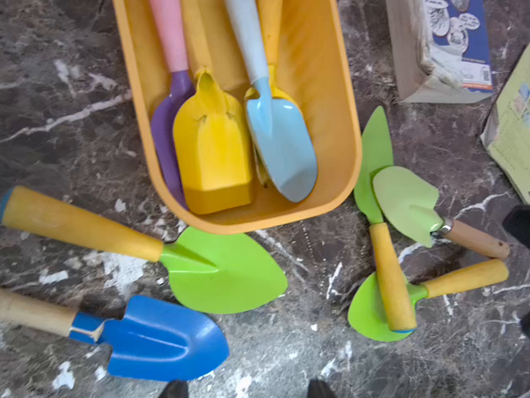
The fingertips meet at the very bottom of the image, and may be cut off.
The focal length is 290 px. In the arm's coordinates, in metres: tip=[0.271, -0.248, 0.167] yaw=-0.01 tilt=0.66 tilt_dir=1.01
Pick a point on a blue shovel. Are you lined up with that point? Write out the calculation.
Blue shovel: pixel (157, 337)
Spot straight below the gripper: (181, 315)
Error right in the picture ≈ -0.018 m
Error up in the picture ≈ -0.015 m
Picture right, in the arm's axes = (cos(yaw), sin(yaw)) = (cos(-0.01), sin(-0.01)) = (1.000, -0.010)
Picture up, in the arm's axes = (-sin(yaw), cos(yaw)) = (0.010, 1.000)
Move = error right × picture right + error up × picture up = -0.018 × (1.000, -0.010) + (-0.015) × (0.010, 1.000) = (-0.018, -0.015) m
New position = tip + move = (0.271, -0.248) + (-0.018, -0.015) = (0.253, -0.263) m
Distance to move = √((-0.018)² + (-0.015)²) = 0.023 m
Lined up (within 0.02 m)? 0.023 ≥ 0.02, so no
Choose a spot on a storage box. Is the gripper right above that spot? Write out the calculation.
Storage box: pixel (334, 91)
Spot straight below the gripper: (181, 315)
Error right in the picture ≈ 0.112 m
Error up in the picture ≈ 0.168 m
Picture right, in the arm's axes = (cos(yaw), sin(yaw)) = (cos(-0.01), sin(-0.01)) = (1.000, -0.010)
Picture up, in the arm's axes = (-sin(yaw), cos(yaw)) = (0.010, 1.000)
Move = error right × picture right + error up × picture up = 0.112 × (1.000, -0.010) + 0.168 × (0.010, 1.000) = (0.114, 0.167) m
New position = tip + move = (0.271, -0.248) + (0.114, 0.167) = (0.385, -0.081) m
Distance to move = √(0.114² + 0.167²) = 0.202 m
Lined up (within 0.02 m)? 0.202 ≥ 0.02, so no
